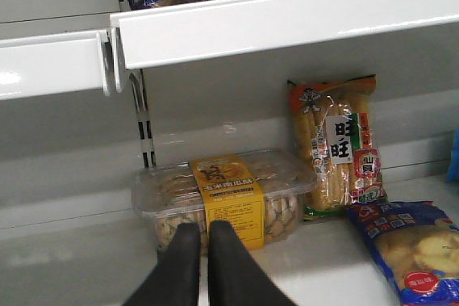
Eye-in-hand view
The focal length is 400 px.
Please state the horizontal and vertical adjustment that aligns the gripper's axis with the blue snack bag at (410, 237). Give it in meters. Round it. right 0.24, down 0.18
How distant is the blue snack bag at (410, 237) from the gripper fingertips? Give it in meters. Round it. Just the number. 0.41
